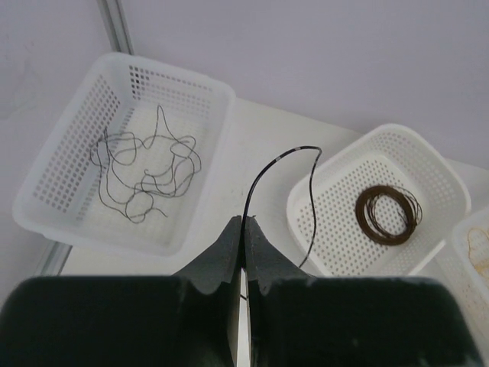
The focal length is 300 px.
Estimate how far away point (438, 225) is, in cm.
57.9
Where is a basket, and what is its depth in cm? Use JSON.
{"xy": [391, 156], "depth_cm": 66.4}
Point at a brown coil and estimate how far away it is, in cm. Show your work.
Location: (411, 214)
Edge pixels: (360, 195), (413, 231)
Apparent size = √((413 − 360)² + (231 − 195)²) = 64 px
Real size ≈ 13.0 cm
Depth = focal length × real size / apparent size = 300 × 13.0 / 64 = 60.9 cm
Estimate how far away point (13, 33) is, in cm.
36.5
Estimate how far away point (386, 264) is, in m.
0.578
